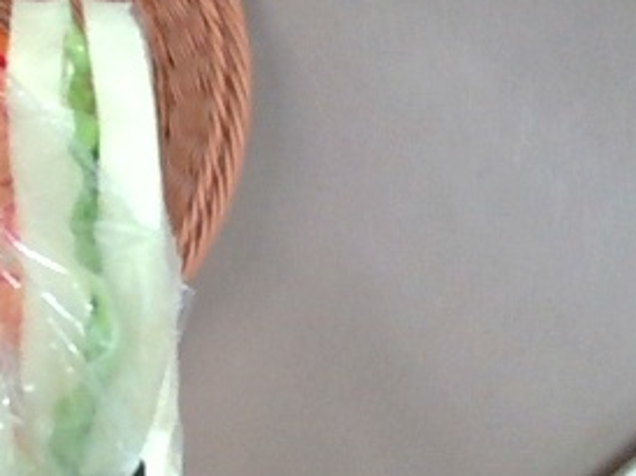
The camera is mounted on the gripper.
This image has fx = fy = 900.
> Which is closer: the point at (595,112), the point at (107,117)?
the point at (107,117)
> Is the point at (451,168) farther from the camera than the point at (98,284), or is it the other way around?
the point at (451,168)
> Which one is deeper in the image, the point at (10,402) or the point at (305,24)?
the point at (305,24)
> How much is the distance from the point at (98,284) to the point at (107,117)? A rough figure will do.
1 inch
